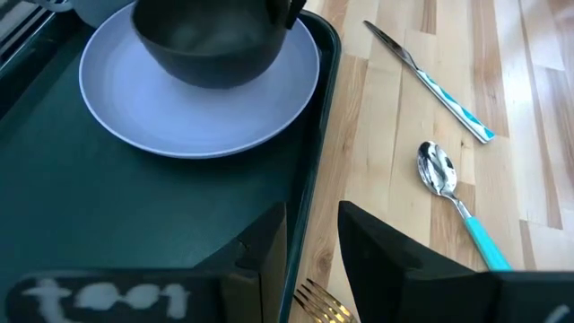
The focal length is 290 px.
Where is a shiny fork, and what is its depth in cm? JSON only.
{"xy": [317, 301], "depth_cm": 24.7}
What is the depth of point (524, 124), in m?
0.345
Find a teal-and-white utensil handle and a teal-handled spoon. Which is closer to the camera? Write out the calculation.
Teal-and-white utensil handle: at (481, 131), depth ≈ 32.4 cm
Teal-handled spoon: at (437, 171), depth ≈ 29.2 cm
Depths: 29.2 < 32.4
Answer: teal-handled spoon
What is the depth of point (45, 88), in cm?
32.5
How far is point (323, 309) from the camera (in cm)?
24.4
